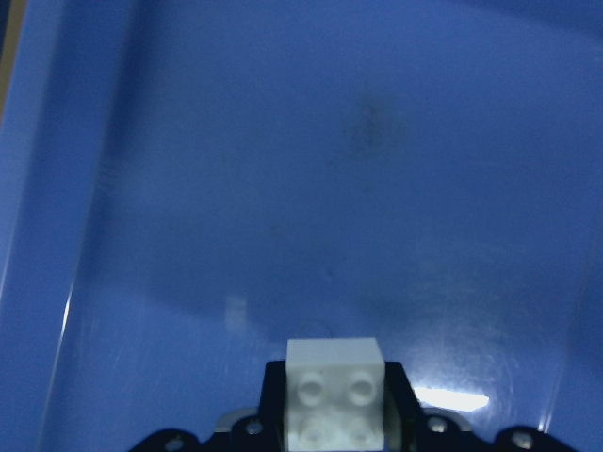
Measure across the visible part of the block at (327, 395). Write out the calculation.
True size ~ 3.0 cm
Edge pixels: (287, 395), (382, 395)
Size in the image = 382 - 287 = 95 px
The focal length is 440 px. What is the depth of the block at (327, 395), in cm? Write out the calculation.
Distance = focal length * true size / size in the image = 440 * 3.0 / 95 = 13.9 cm
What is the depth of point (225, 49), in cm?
18.4
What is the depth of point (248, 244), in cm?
18.7
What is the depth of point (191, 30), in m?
0.184
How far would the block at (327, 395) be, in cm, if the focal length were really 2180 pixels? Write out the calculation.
Distance = focal length * true size / size in the image = 2180 * 3.0 / 95 = 68.8 cm
